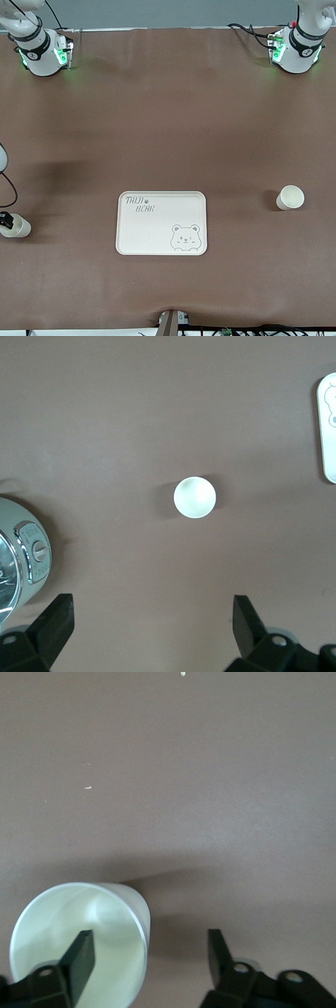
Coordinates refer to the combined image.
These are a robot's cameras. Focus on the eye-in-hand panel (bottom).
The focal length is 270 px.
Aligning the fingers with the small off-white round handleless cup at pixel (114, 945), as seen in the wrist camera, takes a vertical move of 2.6 centimeters down.
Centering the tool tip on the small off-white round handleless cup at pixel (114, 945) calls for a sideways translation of 3.0 centimeters left.
